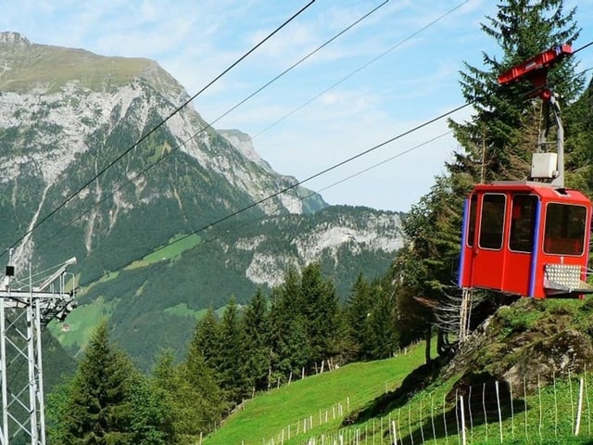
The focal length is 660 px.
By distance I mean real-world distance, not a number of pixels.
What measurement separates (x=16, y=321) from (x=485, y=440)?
1934 cm

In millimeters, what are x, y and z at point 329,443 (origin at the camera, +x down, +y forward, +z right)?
(10632, 31641, 1582)

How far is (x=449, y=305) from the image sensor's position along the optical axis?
39.4 m

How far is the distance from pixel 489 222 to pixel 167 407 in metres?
47.1

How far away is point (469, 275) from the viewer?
16.9 m

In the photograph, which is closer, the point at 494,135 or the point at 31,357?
the point at 31,357

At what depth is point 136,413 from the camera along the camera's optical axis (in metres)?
53.8

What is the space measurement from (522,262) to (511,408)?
553 centimetres

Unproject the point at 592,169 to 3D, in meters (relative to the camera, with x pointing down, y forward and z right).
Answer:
(-2.82, 34.81, 15.67)

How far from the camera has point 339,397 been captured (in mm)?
56094

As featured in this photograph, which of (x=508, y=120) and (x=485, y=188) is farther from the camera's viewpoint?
(x=508, y=120)

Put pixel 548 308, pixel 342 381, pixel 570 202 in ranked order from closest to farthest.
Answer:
pixel 570 202, pixel 548 308, pixel 342 381

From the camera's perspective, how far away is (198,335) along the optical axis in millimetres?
79688

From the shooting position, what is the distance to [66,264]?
28.8 metres

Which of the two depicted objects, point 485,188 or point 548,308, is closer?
point 485,188

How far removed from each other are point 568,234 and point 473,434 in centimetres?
707

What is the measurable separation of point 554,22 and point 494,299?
16.8 metres

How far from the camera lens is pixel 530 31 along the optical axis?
38219 mm

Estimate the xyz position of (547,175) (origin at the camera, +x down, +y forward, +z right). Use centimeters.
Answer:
(-110, 1549, 590)

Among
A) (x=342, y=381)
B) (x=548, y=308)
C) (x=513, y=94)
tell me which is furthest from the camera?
(x=342, y=381)

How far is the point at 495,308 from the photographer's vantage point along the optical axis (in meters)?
37.7

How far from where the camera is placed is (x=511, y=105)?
38.3 meters

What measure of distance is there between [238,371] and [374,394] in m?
34.3
